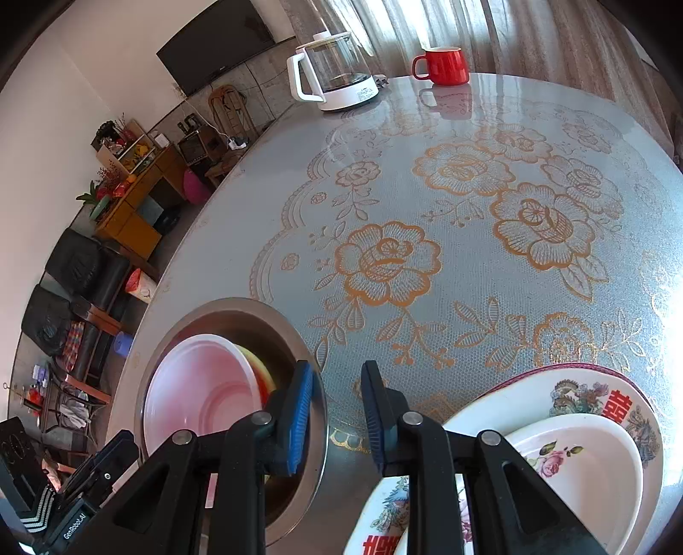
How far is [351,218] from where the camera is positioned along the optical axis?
0.253 meters

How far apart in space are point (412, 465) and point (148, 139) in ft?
10.910

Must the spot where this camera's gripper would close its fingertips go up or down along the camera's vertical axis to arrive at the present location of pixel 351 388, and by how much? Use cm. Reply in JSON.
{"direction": "down", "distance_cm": 2.5}

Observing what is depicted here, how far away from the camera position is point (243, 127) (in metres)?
1.734

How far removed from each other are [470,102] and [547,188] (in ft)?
0.844

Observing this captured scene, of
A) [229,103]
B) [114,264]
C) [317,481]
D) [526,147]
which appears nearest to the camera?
[317,481]

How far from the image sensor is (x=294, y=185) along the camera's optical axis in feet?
1.066

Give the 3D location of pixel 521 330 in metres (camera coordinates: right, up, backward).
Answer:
(0.126, -0.022, -0.144)

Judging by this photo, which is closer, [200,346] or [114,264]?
[200,346]

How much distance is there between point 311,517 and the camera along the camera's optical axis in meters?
0.130

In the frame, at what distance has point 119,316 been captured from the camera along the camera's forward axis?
186.8 cm

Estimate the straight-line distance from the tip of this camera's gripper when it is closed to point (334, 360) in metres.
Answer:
0.057

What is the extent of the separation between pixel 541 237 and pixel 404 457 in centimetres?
21.0

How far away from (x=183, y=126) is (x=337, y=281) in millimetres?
2690

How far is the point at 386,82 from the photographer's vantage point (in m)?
0.443

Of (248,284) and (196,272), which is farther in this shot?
(196,272)

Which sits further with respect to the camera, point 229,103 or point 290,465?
point 229,103

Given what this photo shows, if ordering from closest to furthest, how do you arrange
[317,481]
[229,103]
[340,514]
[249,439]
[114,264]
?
[249,439]
[317,481]
[340,514]
[229,103]
[114,264]

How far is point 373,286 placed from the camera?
0.205 meters

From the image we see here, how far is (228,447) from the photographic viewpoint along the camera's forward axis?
62 millimetres

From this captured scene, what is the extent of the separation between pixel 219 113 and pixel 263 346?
2.338 m

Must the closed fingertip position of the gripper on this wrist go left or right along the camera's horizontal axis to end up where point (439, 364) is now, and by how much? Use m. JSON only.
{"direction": "right", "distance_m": 0.067}

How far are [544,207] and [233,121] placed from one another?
2297mm

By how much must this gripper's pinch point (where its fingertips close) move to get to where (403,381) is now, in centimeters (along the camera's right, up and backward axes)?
(4.3, -1.8, -3.1)

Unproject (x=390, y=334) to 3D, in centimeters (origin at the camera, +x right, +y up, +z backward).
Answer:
(3.9, -2.6, -18.0)

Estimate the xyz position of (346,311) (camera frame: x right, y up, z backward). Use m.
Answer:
(0.009, -0.011, -0.202)

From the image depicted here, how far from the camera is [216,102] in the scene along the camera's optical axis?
1544 mm
